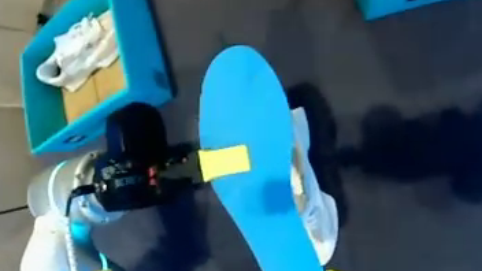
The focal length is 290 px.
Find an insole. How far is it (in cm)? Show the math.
Pixel: (258, 170)
Edges: (211, 184), (292, 168)
Apparent size = sqrt((292 - 211)^2 + (184 - 168)^2) = 83 px
True size: about 7.5 cm
Depth = focal length * true size / apparent size = 290 * 7.5 / 83 = 26.2 cm
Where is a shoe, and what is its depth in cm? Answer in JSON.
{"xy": [312, 208], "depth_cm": 40.7}
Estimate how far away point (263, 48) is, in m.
0.498
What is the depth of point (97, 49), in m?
0.587
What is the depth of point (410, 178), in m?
0.420
